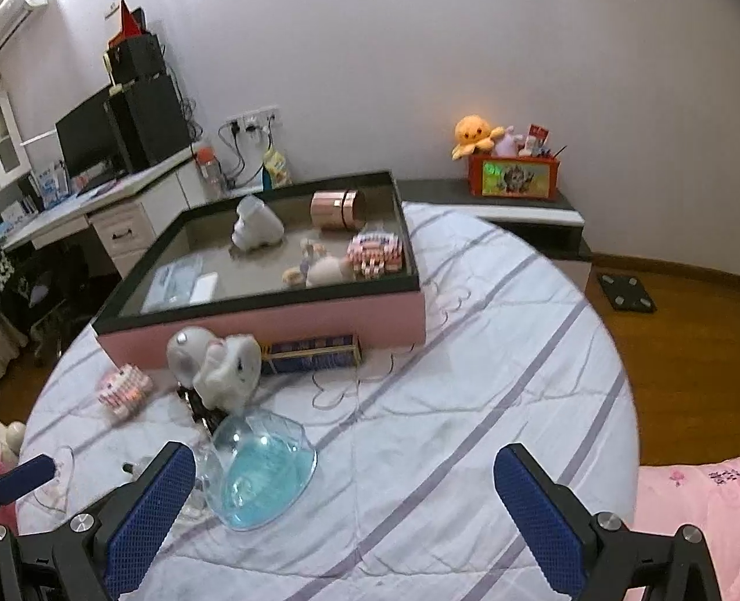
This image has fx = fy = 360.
Compare the point at <471, 234> with the point at <552, 450>: which one is closer to the camera?
Answer:
The point at <552, 450>
How far away from the viewer does the point at <160, 141> sit?
Answer:
113.2 centimeters
As seen in the photo, which lies farther from the camera: the point at <514, 559> or the point at <373, 169>?
Answer:
The point at <373, 169>
In this picture, how far from the camera is the point at <538, 244>?
Answer:
112.0 centimeters
Looking at this photo, what's the depth of the point at <455, 225>?
Answer:
38.6 centimeters
